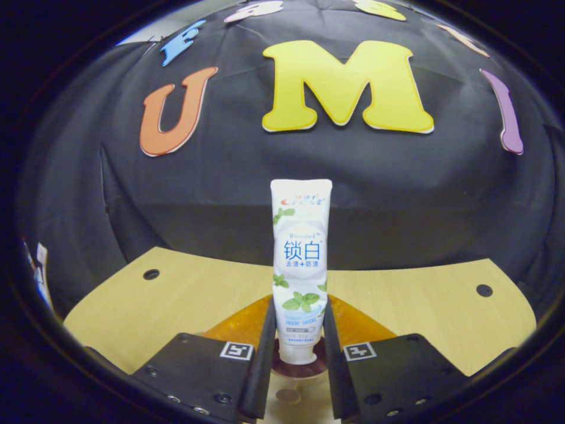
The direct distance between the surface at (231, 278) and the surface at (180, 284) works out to 0.126m.
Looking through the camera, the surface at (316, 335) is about 0.105m away.
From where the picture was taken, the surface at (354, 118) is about 0.302m away.
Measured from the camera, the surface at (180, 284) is 0.357m away.
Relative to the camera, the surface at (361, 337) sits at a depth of 0.073m.
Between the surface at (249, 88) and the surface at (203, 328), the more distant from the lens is the surface at (249, 88).
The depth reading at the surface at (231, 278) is 0.394m.
